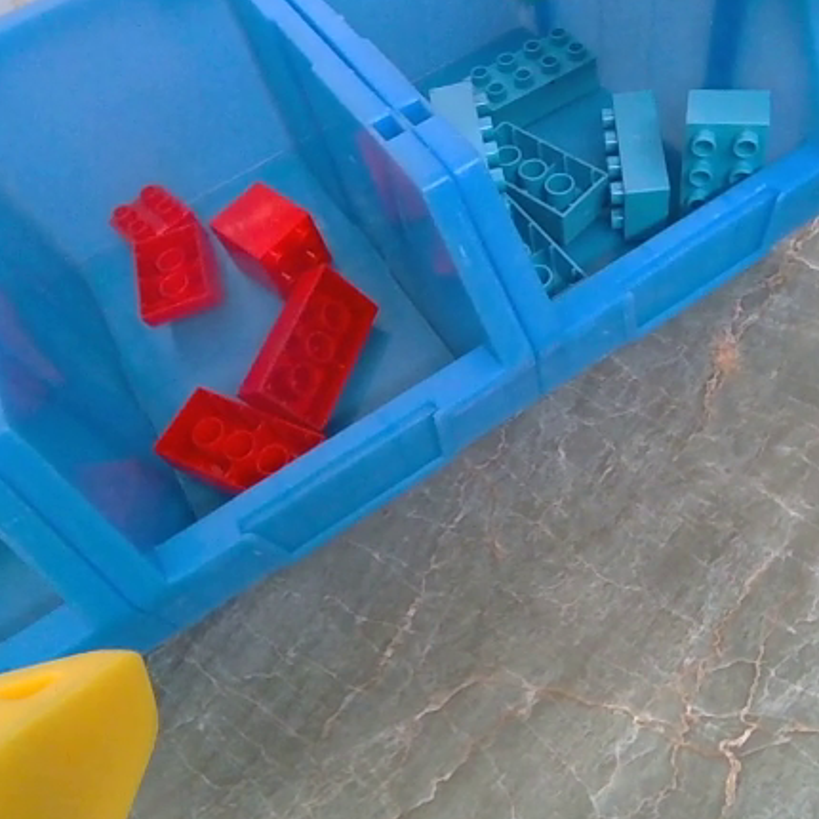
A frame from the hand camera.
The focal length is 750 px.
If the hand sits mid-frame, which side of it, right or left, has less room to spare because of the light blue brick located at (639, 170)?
right
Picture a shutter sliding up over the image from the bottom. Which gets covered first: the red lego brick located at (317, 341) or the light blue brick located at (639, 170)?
the red lego brick
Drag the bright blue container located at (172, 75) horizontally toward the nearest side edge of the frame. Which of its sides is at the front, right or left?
left
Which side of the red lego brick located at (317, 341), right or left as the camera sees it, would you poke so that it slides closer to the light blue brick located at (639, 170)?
left
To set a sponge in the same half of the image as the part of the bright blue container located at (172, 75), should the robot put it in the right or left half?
left
